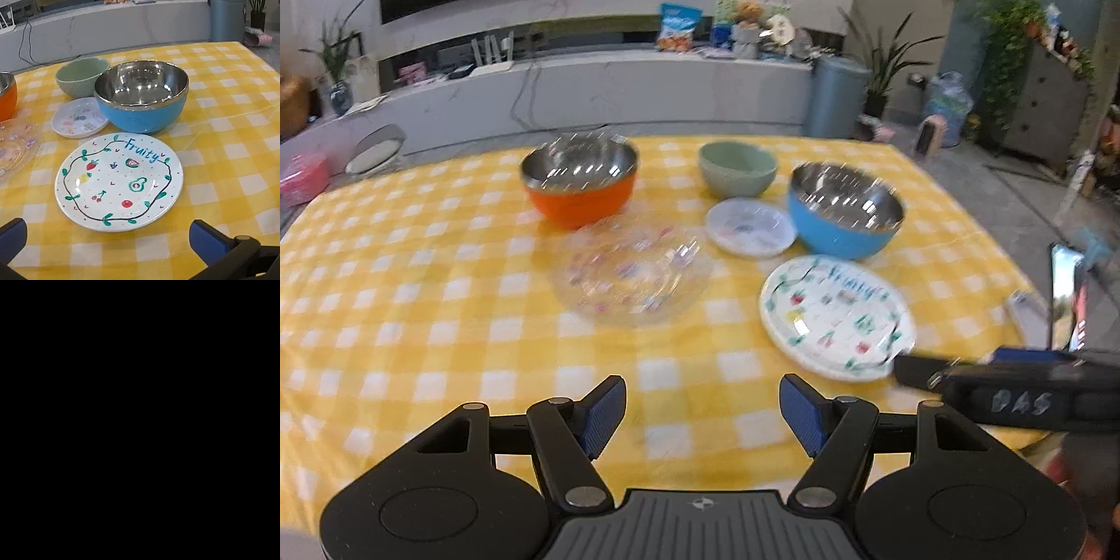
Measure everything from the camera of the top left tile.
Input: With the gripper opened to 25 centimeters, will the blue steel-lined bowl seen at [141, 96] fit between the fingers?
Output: Yes
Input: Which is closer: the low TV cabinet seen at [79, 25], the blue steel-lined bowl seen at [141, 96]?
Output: The blue steel-lined bowl
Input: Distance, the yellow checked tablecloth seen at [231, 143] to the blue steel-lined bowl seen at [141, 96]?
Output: 13.8 centimeters
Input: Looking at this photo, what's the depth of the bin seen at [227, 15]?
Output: 123.4 centimeters
